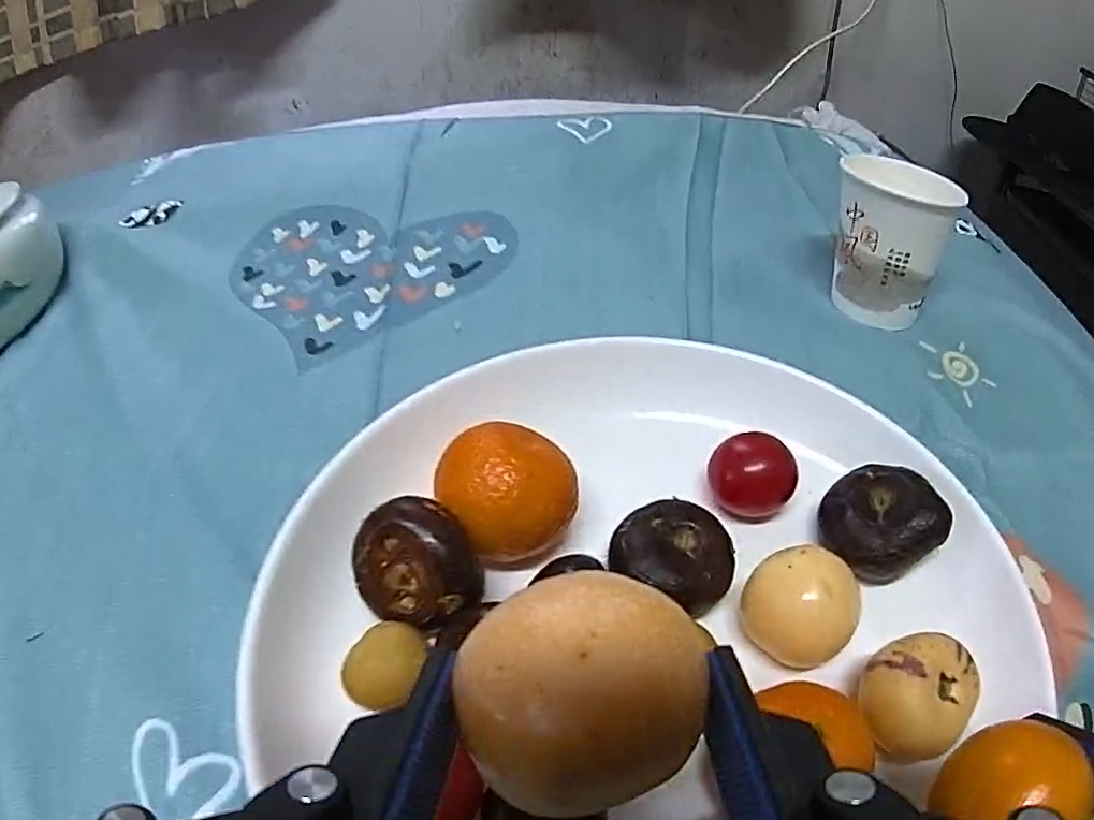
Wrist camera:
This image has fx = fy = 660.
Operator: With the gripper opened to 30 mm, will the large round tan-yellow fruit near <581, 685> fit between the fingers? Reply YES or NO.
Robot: NO
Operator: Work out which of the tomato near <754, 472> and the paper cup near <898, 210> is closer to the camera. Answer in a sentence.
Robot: Between the tomato near <754, 472> and the paper cup near <898, 210>, the one more in the foreground is the tomato.
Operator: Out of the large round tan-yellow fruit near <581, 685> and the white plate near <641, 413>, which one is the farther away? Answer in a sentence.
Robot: In this photo, of the large round tan-yellow fruit near <581, 685> and the white plate near <641, 413>, the more distant one is the white plate.
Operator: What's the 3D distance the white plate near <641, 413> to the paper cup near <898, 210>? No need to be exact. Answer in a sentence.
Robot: Measured point to point, the white plate near <641, 413> and the paper cup near <898, 210> are 7 in apart.
